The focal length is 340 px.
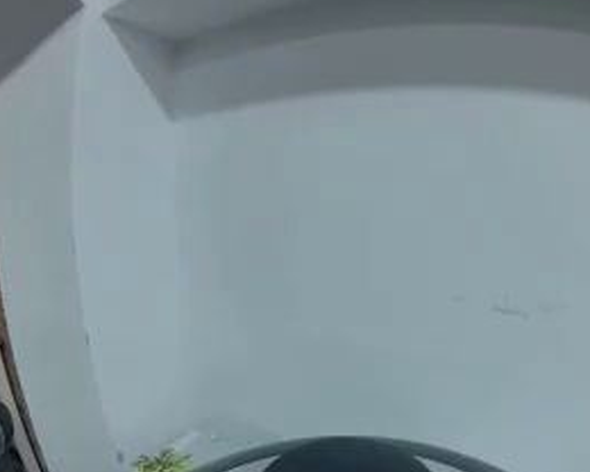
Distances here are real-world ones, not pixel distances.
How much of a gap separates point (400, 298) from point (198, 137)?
0.431m

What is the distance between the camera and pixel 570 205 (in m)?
0.348

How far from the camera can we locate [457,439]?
40.6 centimetres

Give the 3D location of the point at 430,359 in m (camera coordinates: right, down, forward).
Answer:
(0.187, 0.168, 0.430)

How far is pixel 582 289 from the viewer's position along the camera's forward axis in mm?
337

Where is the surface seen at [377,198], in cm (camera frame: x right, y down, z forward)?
(11.0, -5.3, 46.6)

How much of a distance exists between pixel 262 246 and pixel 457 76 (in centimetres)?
36.8

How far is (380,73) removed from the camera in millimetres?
461

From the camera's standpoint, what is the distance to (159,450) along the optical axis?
569mm

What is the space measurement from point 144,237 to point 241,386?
31.6 centimetres

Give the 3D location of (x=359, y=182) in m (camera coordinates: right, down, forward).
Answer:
(0.087, -0.075, 0.478)

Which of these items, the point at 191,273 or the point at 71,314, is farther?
the point at 191,273

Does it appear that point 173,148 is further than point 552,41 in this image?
Yes

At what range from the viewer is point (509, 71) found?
1.254ft

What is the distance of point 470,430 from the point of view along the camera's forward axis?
39.8 cm

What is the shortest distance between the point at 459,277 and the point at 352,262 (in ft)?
0.492

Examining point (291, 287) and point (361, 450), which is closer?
point (361, 450)

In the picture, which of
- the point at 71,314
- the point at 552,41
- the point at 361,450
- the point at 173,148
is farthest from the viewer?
the point at 173,148

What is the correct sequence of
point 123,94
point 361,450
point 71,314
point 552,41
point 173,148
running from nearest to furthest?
point 361,450
point 552,41
point 71,314
point 123,94
point 173,148

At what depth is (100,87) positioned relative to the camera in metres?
0.518

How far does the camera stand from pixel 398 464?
91 mm

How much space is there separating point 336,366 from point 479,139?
1.249 feet

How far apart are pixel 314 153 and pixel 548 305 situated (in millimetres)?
381
